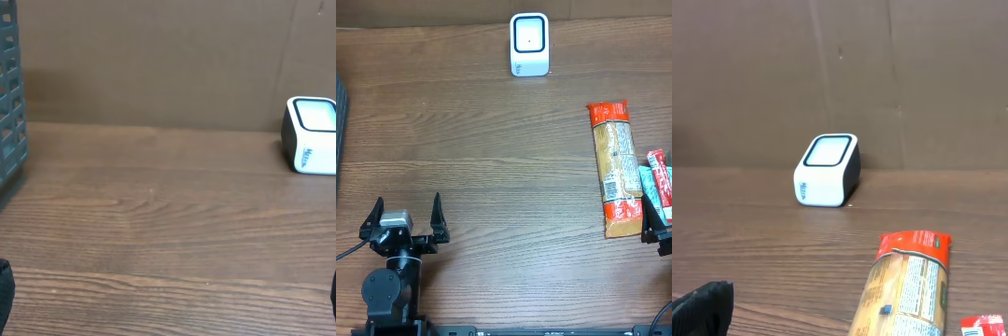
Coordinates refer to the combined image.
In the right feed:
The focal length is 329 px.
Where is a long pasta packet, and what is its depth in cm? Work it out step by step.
Location: (903, 302)
Edge pixels: (862, 294), (947, 302)
Size in the image = sqrt((947 - 862)^2 + (302 - 294)^2) = 85 px
Physical size: about 8.2 cm
Distance from the camera = focal length * physical size / size in the image = 329 * 8.2 / 85 = 31.7 cm
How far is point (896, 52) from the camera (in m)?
0.56
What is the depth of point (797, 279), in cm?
38.7
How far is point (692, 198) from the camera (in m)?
0.63
